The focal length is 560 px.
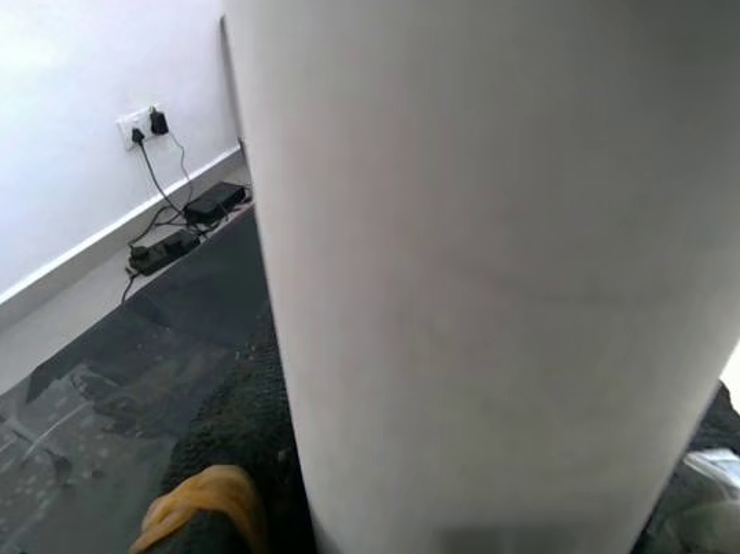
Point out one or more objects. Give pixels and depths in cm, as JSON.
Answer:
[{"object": "leg", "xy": [526, 242], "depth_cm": 5.4}]

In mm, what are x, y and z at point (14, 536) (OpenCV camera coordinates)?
(-175, 128, 283)

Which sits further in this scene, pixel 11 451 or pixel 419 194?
pixel 11 451

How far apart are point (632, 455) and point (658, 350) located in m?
0.015

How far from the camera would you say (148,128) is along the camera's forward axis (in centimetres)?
158.5

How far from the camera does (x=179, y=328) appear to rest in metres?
0.316

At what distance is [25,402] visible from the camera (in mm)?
337

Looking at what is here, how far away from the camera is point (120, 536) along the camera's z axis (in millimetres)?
283

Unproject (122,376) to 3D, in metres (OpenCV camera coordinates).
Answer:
(-0.144, 0.058, 0.330)

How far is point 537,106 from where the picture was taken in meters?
0.050

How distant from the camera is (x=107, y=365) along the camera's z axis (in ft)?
1.084

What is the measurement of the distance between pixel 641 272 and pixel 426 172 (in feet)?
0.077

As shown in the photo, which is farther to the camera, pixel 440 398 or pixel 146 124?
pixel 146 124

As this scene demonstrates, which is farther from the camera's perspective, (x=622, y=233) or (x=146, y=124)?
(x=146, y=124)

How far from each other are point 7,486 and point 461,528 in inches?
12.43

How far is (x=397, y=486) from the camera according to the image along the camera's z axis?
6.8 centimetres

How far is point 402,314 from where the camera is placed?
0.057m

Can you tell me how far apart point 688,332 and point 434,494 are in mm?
34
